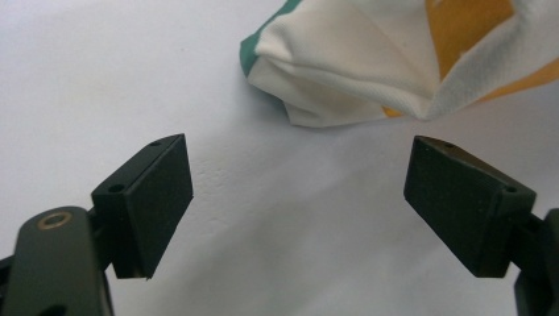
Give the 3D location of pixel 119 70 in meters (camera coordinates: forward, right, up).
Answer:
(0.192, -0.108, 0.060)

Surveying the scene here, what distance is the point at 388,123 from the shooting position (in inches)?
6.72

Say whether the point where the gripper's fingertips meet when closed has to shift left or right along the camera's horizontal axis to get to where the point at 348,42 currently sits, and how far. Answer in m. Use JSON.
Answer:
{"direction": "right", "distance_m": 0.024}

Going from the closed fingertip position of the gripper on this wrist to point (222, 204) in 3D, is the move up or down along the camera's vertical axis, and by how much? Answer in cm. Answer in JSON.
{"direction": "down", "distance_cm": 2.8}

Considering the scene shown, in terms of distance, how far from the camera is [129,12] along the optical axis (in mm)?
225

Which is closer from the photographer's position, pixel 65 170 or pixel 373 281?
pixel 373 281

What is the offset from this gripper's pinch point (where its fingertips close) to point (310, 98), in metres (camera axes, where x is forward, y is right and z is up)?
(0.040, 0.011, 0.026)

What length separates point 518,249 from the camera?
70mm

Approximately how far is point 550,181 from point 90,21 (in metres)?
0.321

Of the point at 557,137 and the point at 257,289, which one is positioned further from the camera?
the point at 557,137

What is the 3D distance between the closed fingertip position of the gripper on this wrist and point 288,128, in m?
0.062

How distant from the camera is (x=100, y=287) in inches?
2.07

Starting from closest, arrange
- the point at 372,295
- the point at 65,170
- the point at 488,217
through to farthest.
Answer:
the point at 488,217, the point at 372,295, the point at 65,170

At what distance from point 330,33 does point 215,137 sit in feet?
0.275

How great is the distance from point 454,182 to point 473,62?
3.3 centimetres

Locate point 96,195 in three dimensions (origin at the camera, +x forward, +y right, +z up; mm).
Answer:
(70, -45, -9)

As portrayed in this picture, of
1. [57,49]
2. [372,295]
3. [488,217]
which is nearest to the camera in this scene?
[488,217]

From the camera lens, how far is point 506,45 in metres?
0.065

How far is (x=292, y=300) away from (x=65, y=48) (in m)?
0.227

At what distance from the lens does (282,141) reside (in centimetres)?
16.4

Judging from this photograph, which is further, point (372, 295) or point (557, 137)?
point (557, 137)

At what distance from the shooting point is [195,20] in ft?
0.721

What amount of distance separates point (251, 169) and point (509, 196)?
11.2cm

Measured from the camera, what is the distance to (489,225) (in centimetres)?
7.2

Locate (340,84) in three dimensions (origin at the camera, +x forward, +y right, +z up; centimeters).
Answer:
(12.0, 2.6, 3.1)

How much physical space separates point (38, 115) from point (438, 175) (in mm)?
216

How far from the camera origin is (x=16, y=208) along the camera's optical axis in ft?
0.469
